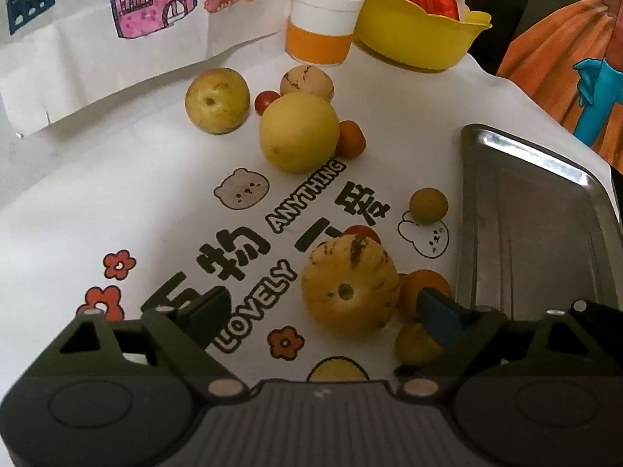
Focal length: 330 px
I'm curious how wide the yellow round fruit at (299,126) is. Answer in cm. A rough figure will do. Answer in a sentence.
I'd put it at 6 cm.
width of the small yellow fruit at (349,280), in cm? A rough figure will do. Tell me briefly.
5 cm, roughly.
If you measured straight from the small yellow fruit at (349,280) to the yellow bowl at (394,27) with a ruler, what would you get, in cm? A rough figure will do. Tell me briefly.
Just about 34 cm.
